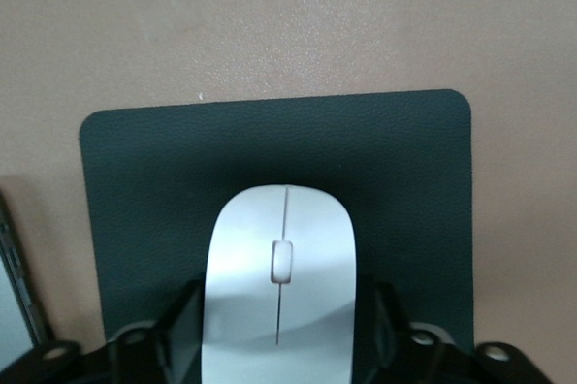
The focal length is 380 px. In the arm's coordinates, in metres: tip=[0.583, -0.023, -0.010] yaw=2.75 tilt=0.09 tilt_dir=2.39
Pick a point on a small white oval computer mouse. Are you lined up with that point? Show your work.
Small white oval computer mouse: at (279, 287)
Spot straight below the gripper: (289, 297)
Error right in the picture ≈ -0.004 m
Error up in the picture ≈ 0.015 m
Picture right, in the arm's axes = (cos(yaw), sin(yaw)) = (cos(2.75), sin(2.75)) = (-0.924, 0.382)
Picture up, in the arm's axes = (-sin(yaw), cos(yaw)) = (-0.382, -0.924)
Move = error right × picture right + error up × picture up = -0.004 × (-0.924, 0.382) + 0.015 × (-0.382, -0.924) = (-0.002, -0.015) m
Goal = tip + move = (0.583, -0.023) + (-0.002, -0.015) = (0.581, -0.038) m
Length of the move = √((-0.002)² + (-0.015)²) = 0.015 m
Lined up (within 0.02 m)? 0.015 < 0.02, so yes
